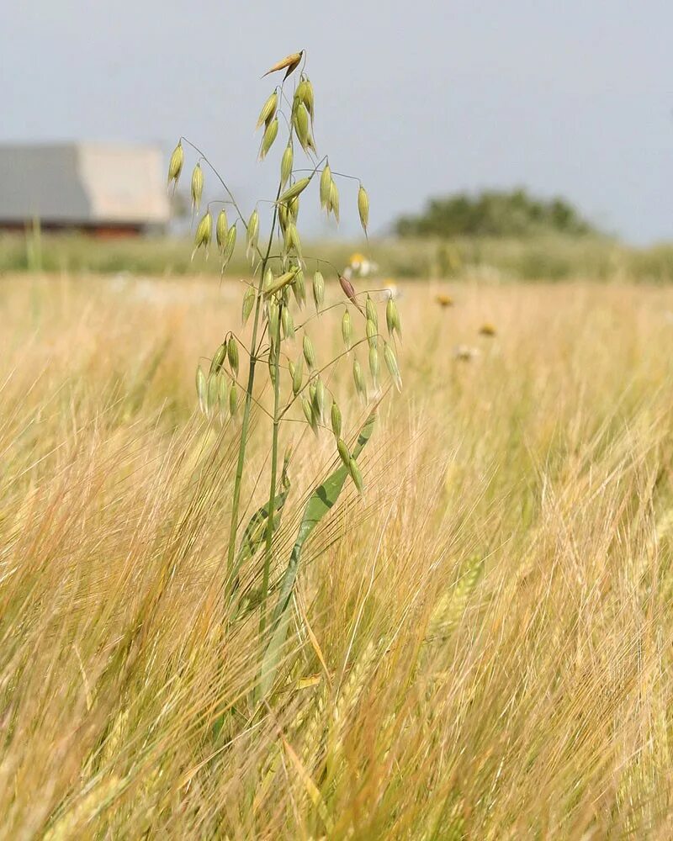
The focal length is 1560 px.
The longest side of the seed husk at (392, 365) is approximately 2.4 centimeters.
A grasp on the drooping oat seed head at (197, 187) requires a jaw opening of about 0.6 centimeters.
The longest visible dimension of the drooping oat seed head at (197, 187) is 2.4 centimeters.
